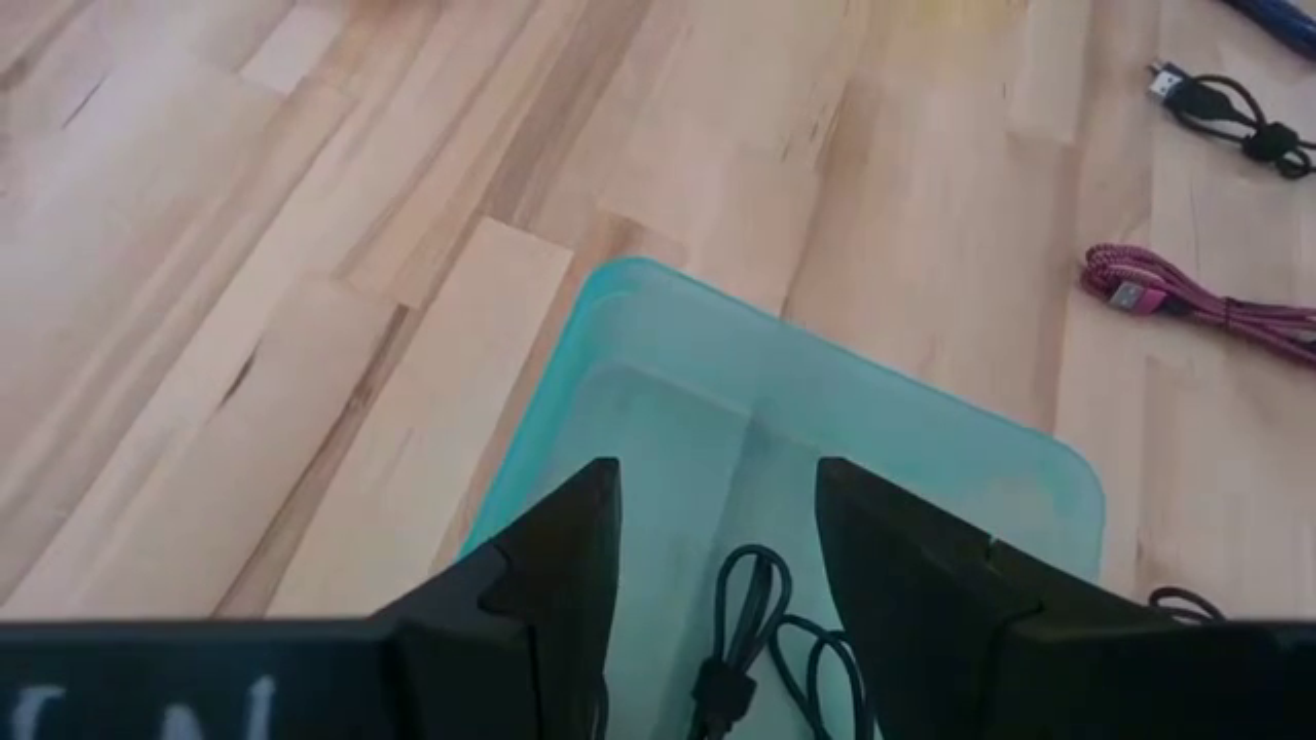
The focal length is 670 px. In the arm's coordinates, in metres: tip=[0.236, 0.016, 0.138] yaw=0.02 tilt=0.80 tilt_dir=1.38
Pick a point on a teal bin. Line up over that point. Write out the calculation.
Teal bin: at (615, 371)
Where the gripper would land: (611, 594)
Gap right in the picture ≈ -0.001 m
Gap up in the picture ≈ 0.086 m
Picture right, in the arm's axes = (cos(yaw), sin(yaw)) = (cos(0.02), sin(0.02)) = (1.000, 0.020)
Picture up, in the arm's axes = (-sin(yaw), cos(yaw)) = (-0.020, 1.000)
Move = gap right × picture right + gap up × picture up = -0.001 × (1.000, 0.020) + 0.086 × (-0.020, 1.000) = (-0.003, 0.086) m
New position = tip + move = (0.236, 0.016) + (-0.003, 0.086) = (0.233, 0.102) m
Length of the move = √((-0.003)² + 0.086²) = 0.086 m
Lined up to begin with (within 0.02 m)? 0.086 ≥ 0.02, so no
